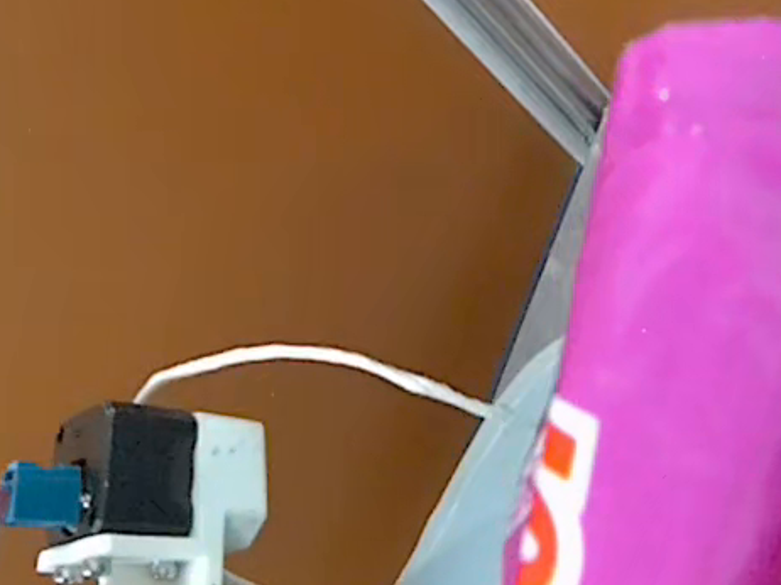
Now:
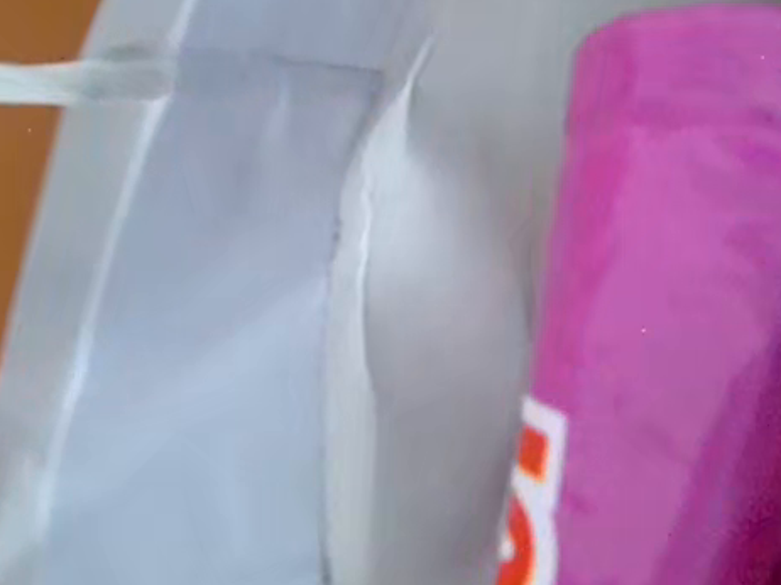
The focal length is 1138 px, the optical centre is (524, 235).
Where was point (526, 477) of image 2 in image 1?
moved
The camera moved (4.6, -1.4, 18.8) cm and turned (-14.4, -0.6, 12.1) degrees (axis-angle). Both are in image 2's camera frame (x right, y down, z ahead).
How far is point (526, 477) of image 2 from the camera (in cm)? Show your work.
Match in image 1: it moved, so can't triangulate
Depth: about 7.7 cm
